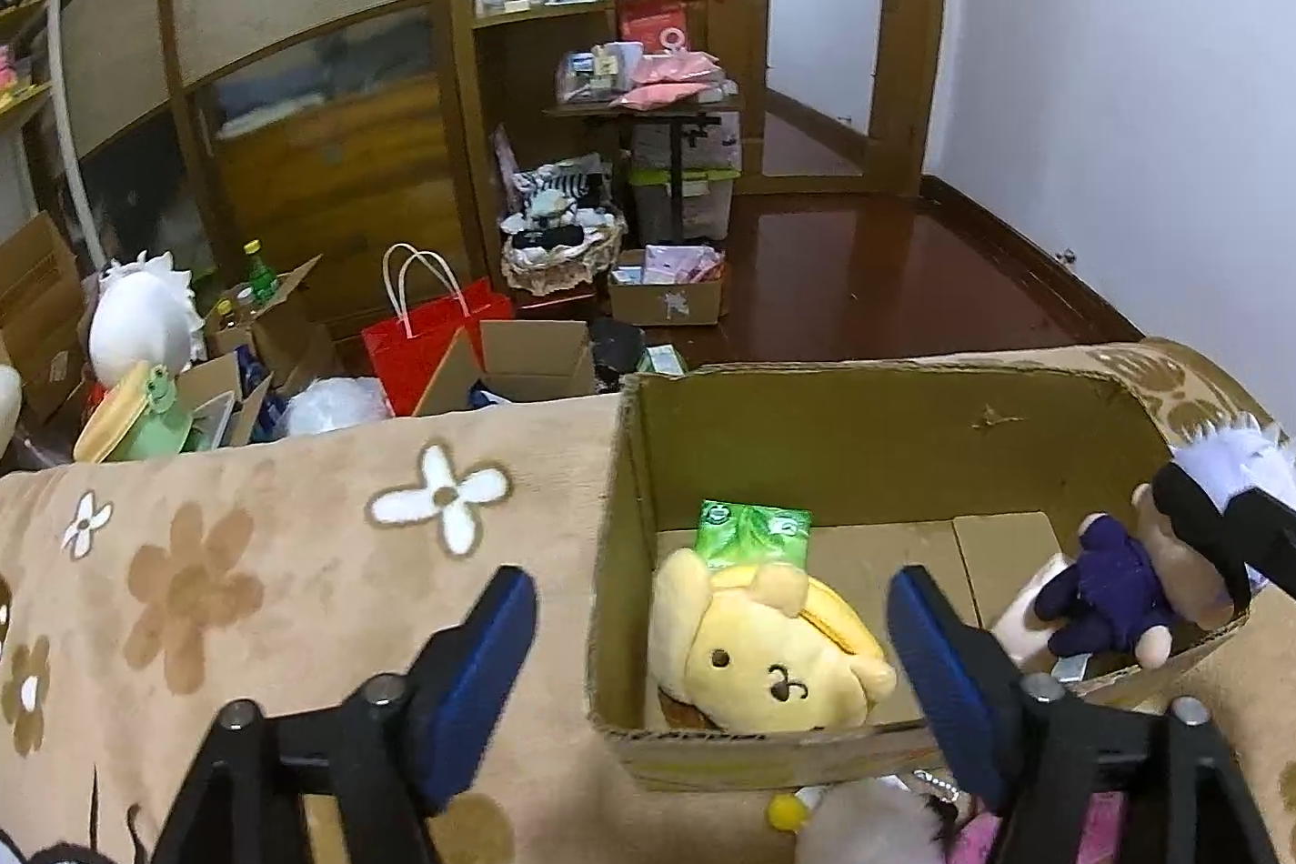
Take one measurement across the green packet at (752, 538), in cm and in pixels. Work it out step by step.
True size ≈ 5.1 cm
Opposite edges: (695, 533), (807, 544)
Size in pixels = sqrt((807 - 695)^2 + (544 - 533)^2) = 113 px
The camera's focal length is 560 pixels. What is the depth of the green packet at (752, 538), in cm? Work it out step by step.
Distance from the camera = focal length * true size / size in pixels = 560 * 5.1 / 113 = 25.3 cm
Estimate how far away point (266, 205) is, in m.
0.937
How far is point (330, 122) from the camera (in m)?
0.892
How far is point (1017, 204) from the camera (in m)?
1.500
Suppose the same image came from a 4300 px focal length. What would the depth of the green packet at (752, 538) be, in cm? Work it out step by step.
Distance from the camera = focal length * true size / size in pixels = 4300 * 5.1 / 113 = 194.1 cm
